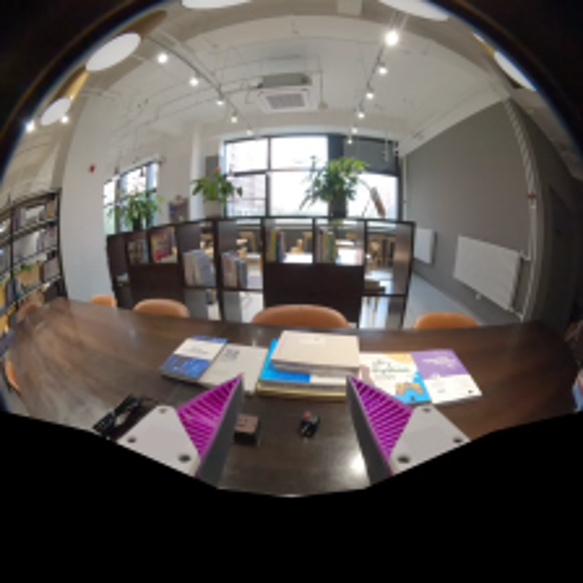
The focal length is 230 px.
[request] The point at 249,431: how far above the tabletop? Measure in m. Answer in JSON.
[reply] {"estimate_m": 0.035}
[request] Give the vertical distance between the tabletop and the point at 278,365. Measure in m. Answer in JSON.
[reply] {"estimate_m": 0.070}
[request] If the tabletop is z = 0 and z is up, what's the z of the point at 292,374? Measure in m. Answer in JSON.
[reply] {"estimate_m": 0.052}
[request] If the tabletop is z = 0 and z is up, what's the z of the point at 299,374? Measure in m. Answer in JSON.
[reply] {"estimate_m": 0.052}
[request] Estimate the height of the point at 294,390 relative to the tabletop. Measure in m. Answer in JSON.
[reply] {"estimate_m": 0.024}
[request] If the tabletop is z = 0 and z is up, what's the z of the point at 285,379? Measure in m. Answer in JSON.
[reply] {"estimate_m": 0.050}
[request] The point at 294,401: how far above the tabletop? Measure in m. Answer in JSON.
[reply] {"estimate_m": 0.000}
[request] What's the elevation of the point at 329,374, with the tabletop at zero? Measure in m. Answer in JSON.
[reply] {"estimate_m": 0.056}
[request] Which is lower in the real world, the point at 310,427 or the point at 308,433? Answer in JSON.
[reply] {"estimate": "point at 308,433"}
